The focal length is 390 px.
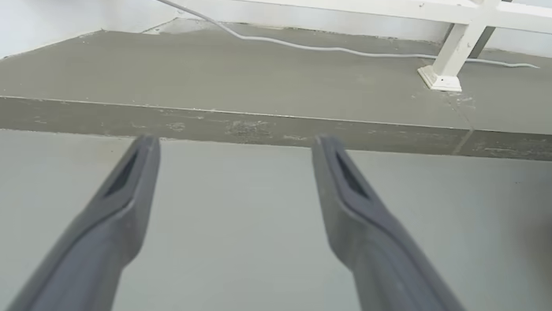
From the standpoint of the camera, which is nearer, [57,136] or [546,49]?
[57,136]

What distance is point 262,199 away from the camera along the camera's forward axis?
2.101 feet

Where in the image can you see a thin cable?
(317,46)

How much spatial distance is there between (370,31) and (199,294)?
76.9cm

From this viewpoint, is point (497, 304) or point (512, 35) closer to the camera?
point (497, 304)

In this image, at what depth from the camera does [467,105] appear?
2.723 feet

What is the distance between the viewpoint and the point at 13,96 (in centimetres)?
57.9

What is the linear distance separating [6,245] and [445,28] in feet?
3.487

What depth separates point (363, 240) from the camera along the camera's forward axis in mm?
79

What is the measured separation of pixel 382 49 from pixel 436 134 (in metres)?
0.279

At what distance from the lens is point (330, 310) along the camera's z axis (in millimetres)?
539

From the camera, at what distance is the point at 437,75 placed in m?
0.845

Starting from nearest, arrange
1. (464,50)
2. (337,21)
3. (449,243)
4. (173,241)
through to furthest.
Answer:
(173,241)
(449,243)
(464,50)
(337,21)

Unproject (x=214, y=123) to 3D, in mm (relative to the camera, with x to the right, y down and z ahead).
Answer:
(-110, -57, 672)

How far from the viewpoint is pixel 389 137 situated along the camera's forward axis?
0.754 meters

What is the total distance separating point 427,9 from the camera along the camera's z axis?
71.3 cm

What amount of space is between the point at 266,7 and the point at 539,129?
627 millimetres

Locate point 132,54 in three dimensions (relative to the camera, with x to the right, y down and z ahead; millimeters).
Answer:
(-284, -200, 724)
